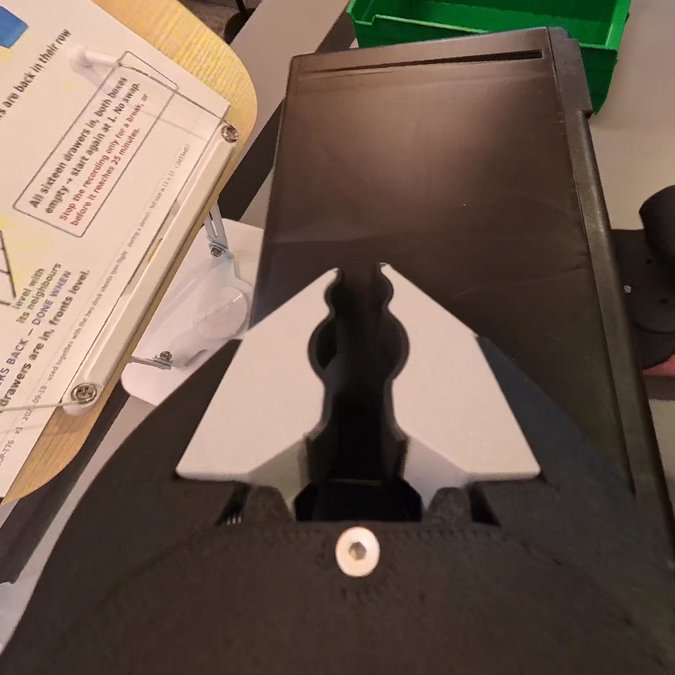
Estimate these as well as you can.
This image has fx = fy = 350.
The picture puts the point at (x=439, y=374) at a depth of 3.3 inches.
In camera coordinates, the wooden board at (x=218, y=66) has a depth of 10.1 inches.
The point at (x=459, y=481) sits 2.5 inches from the camera.
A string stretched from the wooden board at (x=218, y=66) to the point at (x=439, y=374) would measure 11.7 inches.
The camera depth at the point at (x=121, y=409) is 15.9 inches.
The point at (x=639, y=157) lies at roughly 14.2 inches from the camera.
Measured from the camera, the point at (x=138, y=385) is 15.8 inches away.
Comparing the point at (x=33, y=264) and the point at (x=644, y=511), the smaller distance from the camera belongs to the point at (x=644, y=511).
